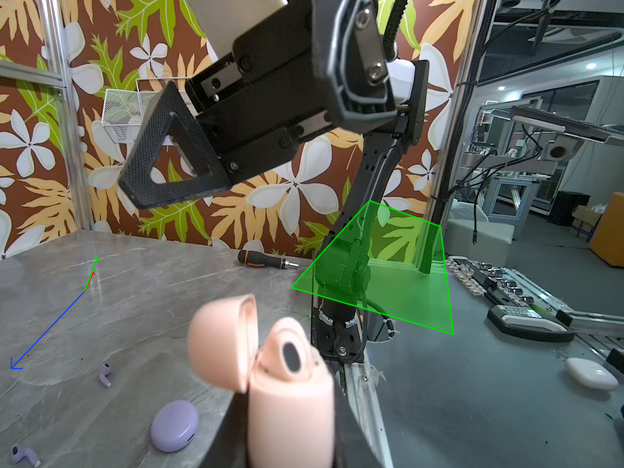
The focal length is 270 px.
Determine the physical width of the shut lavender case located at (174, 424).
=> about 48 millimeters
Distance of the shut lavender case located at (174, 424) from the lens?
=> about 289 millimeters
